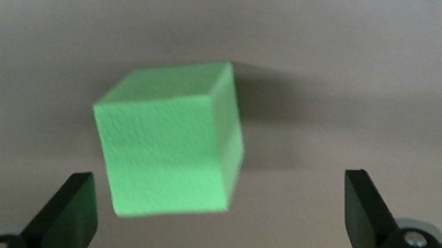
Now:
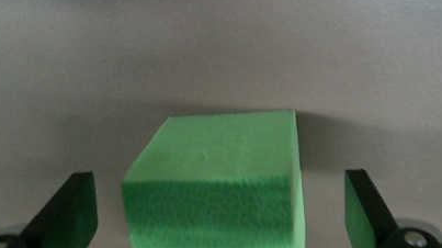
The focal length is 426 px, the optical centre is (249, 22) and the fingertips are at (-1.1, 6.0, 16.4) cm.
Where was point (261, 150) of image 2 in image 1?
[195, 83]
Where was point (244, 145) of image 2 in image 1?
[184, 82]
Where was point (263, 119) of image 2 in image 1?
[207, 67]
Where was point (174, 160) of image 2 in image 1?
[133, 93]
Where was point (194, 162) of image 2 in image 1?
[146, 94]
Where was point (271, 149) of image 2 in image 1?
[203, 82]
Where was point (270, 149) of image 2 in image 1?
[202, 82]
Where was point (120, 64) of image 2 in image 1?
[104, 34]
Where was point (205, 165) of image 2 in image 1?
[154, 94]
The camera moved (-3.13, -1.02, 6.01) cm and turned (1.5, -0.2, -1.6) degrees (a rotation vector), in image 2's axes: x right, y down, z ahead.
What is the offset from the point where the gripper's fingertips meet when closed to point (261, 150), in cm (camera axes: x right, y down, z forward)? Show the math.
Same point in image 1: (195, 83)
Lens distortion: small
With the camera's turn undone = (195, 83) rotated by (-1.5, 0.2, 1.6) degrees = (194, 93)
Shift in x = 194 - 261 = -67 px
Pixels from centre = 194 - 249 = -55 px
Depth = (focal length * move right - pixels from centre * move ahead) / shift = (426 * (-3.13) - (-55) * 6.01) / (-67) = (-1333.38 - (-330.55)) / (-67) = -1002.83 / (-67) = 15.0 cm
Right of the camera = (x - centre x) * depth / focal length = (261 - 249) * 15.0 / 426 = 0.4 cm
Down from the camera = (y - centre y) * depth / focal length = (150 - 22) * 15.0 / 426 = 4.5 cm
Offset = (right, down, depth) - fingertips = (0.4, 4.5, 15.0) - (-1.1, 6.0, 16.4) = (1.5, -1.5, -1.4) cm
Is that point where the fingertips would close? maybe
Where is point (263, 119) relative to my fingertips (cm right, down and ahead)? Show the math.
Same point in image 1: (207, 67)
Lens distortion: small
With the camera's turn undone = (207, 67) rotated by (-1.5, 0.2, 1.6) degrees = (207, 77)
Shift in x = 207 - 263 = -56 px
Pixels from centre = 207 - 249 = -42 px
Depth = (focal length * move right - pixels from centre * move ahead) / shift = (426 * (-3.13) - (-42) * 6.01) / (-56) = (-1333.38 - (-252.42)) / (-56) = -1080.96 / (-56) = 19.3 cm
Right of the camera = (x - centre x) * depth / focal length = (263 - 249) * 19.3 / 426 = 0.6 cm
Down from the camera = (y - centre y) * depth / focal length = (119 - 22) * 19.3 / 426 = 4.4 cm
Offset = (right, down, depth) - fingertips = (0.6, 4.4, 19.3) - (-1.1, 6.0, 16.4) = (1.7, -1.6, 2.9) cm
Is that point where the fingertips would close? no
